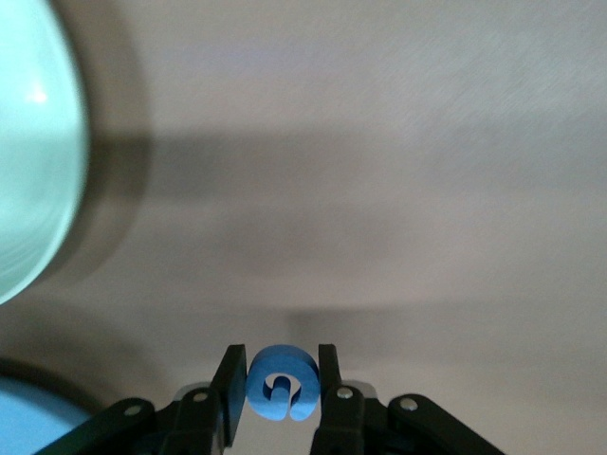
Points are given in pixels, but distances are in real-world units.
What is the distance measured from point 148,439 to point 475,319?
0.15 metres

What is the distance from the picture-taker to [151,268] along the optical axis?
0.620ft

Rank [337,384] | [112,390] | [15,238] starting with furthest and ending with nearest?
[112,390]
[15,238]
[337,384]

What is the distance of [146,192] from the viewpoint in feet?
0.59

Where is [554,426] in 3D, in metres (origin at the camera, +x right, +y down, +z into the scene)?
(0.134, 0.106, 0.195)

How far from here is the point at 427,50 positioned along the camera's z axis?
6.03 inches

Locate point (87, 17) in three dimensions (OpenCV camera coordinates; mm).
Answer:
(-96, -93, 160)

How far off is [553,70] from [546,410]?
170mm

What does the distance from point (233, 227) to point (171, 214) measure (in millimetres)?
32

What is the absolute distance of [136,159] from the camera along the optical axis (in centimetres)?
17.5

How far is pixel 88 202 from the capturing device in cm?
18.2

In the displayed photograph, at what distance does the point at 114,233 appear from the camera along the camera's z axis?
185mm

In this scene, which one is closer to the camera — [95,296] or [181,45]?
[181,45]

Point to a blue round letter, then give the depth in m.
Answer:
(276, 365), 0.143 m

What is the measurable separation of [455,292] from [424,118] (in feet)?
0.28

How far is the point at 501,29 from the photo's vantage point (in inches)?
5.87

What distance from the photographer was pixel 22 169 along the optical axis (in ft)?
0.57

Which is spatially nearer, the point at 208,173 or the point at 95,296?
the point at 208,173
